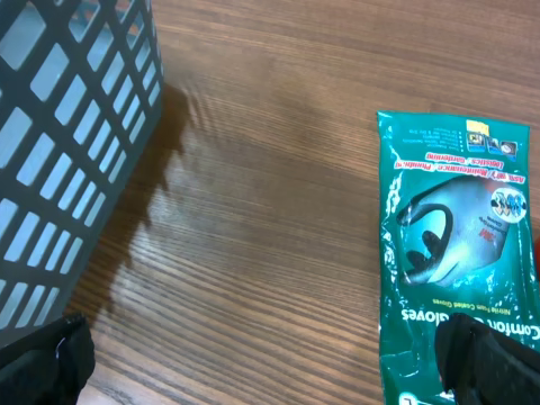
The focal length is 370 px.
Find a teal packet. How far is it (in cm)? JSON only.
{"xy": [455, 228], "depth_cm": 30.1}
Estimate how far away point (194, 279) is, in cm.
30.3
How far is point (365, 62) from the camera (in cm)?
37.8
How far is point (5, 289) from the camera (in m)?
0.192
